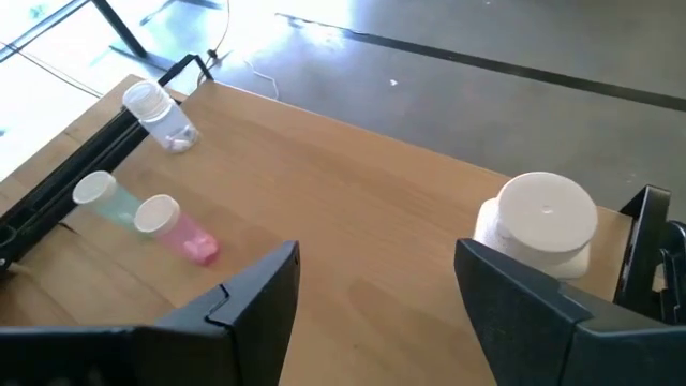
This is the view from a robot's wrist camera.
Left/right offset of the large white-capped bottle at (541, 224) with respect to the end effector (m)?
Probably 0.068 m to the right.
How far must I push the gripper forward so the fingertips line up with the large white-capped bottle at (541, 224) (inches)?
The large white-capped bottle at (541, 224) is 1.3 in ahead.
